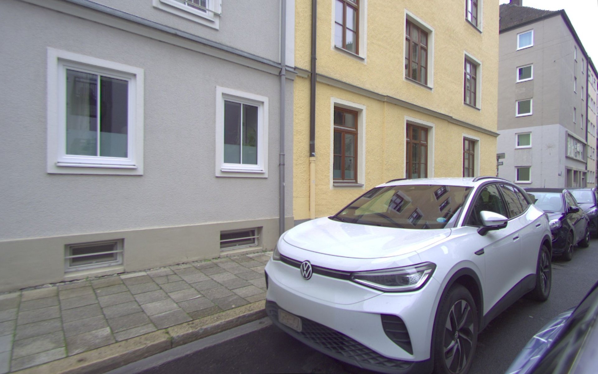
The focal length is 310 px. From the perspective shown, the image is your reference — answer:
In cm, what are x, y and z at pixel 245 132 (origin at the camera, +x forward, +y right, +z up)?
(683, -109, 107)

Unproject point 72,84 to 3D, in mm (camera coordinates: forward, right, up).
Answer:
(4699, -3379, 1439)

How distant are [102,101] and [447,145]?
10.9 metres

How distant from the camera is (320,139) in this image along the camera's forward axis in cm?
739

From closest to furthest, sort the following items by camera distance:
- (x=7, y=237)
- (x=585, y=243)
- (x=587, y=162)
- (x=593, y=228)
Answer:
(x=7, y=237) < (x=585, y=243) < (x=593, y=228) < (x=587, y=162)

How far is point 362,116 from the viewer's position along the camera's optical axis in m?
8.48

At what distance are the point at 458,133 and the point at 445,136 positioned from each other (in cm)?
133

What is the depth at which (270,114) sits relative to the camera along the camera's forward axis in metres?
6.43

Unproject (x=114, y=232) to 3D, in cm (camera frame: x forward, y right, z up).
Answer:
(458, -267, -70)

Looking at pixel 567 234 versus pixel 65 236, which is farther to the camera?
pixel 567 234

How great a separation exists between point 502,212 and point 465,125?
11.3m

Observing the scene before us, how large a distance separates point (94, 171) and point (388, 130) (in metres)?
7.37

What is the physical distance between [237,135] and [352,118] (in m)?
3.94

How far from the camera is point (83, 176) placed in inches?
171

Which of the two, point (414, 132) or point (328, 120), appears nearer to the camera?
point (328, 120)

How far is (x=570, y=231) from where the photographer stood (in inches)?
254

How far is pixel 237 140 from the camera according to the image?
612 cm

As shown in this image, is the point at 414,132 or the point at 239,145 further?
the point at 414,132

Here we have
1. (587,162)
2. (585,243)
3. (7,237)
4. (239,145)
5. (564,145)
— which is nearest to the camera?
(7,237)

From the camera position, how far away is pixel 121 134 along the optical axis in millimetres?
4696

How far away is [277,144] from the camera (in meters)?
6.52

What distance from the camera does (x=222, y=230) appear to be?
5914 mm

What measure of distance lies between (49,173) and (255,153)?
3.40 m
